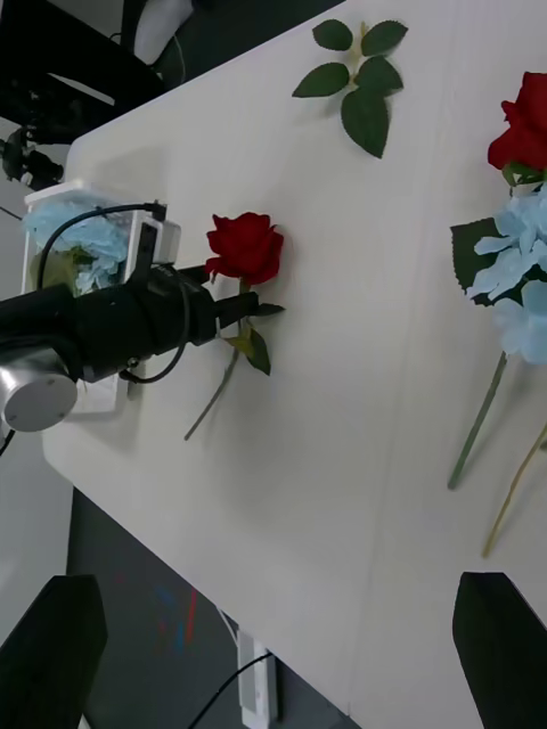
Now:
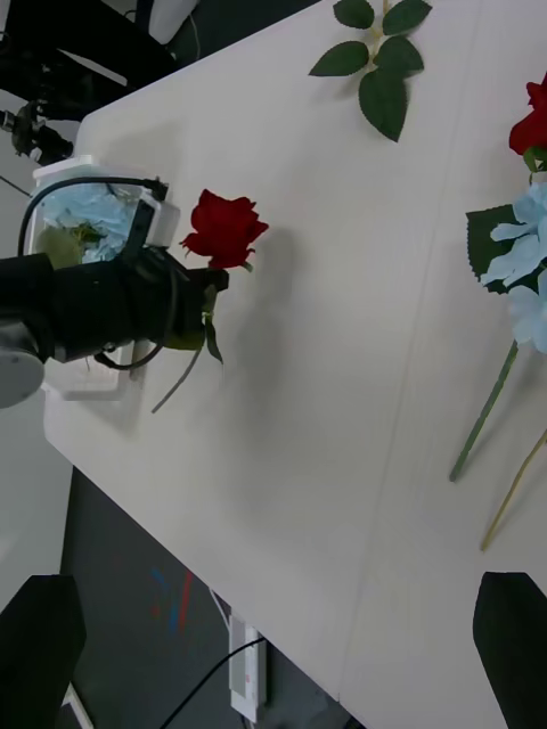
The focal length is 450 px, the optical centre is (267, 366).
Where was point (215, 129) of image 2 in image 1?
[203, 150]
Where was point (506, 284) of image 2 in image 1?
[491, 297]
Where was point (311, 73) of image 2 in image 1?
[295, 94]
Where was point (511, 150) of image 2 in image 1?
[490, 165]
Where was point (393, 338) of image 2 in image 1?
[386, 350]
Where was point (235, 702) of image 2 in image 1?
[246, 718]
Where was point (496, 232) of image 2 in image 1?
[479, 246]
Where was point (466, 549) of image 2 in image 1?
[468, 557]
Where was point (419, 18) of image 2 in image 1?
[396, 39]
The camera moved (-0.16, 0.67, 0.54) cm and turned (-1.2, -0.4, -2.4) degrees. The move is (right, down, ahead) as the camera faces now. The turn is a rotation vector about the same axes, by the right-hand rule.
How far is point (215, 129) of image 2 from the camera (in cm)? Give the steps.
Match in image 1: (203, 150)
Lens distortion: small
With the camera's turn undone = (203, 150) rotated by (1.2, 0.4, 2.4) degrees = (215, 136)
Shift in y = 136 − 129 = 7 px, too small to triangulate
Depth by eye ≈ 62.2 cm
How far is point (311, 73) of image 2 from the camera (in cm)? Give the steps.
Match in image 1: (295, 94)
Lens distortion: small
With the camera's turn undone = (295, 94) rotated by (1.2, 0.4, 2.4) degrees = (310, 82)
Shift in y = 82 − 73 = 9 px, too small to triangulate
Depth by eye ≈ 45.2 cm
